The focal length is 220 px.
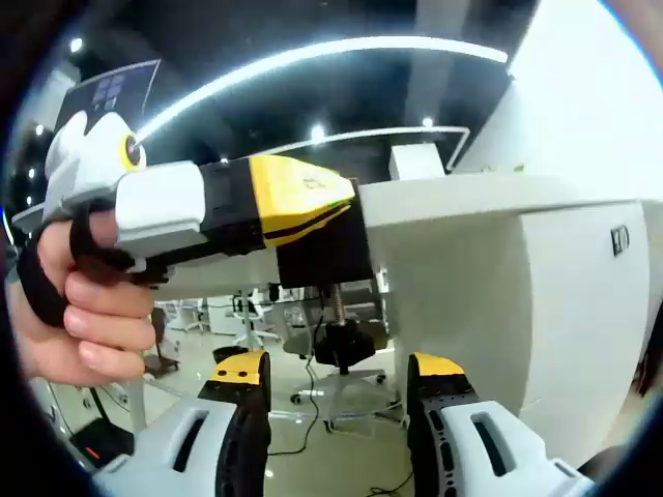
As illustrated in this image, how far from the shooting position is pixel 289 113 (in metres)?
2.521

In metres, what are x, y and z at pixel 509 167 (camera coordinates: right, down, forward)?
(2.220, -1.099, 2.132)

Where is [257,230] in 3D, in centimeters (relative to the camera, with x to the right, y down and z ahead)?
(-3.2, -0.7, 7.8)

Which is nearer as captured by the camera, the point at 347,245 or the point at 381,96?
the point at 347,245

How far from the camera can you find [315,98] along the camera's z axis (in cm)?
234.6

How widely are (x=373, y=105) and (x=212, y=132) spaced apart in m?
2.343

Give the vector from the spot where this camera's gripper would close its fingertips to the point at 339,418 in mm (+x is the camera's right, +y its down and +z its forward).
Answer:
(-25, 762, 698)

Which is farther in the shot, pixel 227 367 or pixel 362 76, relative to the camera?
pixel 362 76

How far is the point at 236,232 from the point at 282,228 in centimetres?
1.9

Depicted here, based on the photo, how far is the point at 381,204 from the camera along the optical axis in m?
0.114

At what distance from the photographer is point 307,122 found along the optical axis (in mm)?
2772

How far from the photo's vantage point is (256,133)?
9.037 feet

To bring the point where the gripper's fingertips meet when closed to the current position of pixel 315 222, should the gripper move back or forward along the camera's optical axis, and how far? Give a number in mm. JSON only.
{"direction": "back", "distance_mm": 27}

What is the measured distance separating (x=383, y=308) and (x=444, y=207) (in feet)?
3.934

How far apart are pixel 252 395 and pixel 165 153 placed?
4038mm

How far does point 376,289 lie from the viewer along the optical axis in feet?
4.209

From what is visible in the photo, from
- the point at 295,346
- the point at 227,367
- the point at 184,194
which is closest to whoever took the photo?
the point at 184,194

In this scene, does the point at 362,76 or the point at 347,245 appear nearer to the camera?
the point at 347,245

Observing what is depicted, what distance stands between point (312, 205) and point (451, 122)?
395.4cm

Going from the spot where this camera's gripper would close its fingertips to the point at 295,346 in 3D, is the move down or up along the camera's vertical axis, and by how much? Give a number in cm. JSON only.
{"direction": "down", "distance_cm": 36.9}

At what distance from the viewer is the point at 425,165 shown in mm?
3110

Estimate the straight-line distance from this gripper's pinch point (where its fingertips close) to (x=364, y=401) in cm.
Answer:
111.1

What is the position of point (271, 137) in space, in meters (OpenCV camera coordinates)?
(-1.074, -1.724, 2.913)

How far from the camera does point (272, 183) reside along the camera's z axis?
0.237 ft

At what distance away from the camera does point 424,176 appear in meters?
3.086

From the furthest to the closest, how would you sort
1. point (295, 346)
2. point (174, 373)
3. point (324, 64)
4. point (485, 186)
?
point (324, 64) → point (174, 373) → point (295, 346) → point (485, 186)
